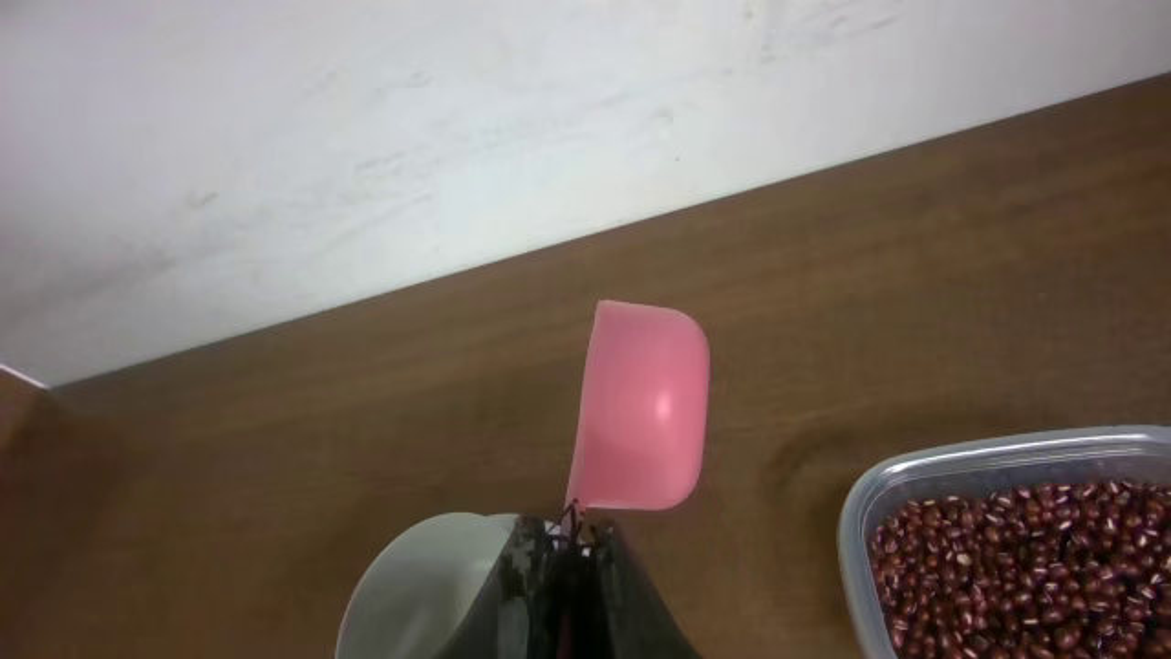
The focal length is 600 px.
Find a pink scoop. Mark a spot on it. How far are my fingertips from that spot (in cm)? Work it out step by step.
Where the fingertips would meet: pixel (579, 546), depth ≈ 9.5 cm
Pink scoop: pixel (644, 385), depth ≈ 10.1 cm
Ahead = object depth - fingertip depth = 10.1 - 9.5 = 0.6 cm
Right of the fingertips ≈ 1.1 cm
Down from the fingertips ≈ -2.5 cm
Total distance = sqrt(ahead^2 + right^2 + down^2) = sqrt(0.6^2 + 1.1^2 + (-2.5)^2) = 2.8 cm
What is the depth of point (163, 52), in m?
0.48
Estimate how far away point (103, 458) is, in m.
0.69
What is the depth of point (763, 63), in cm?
45.7
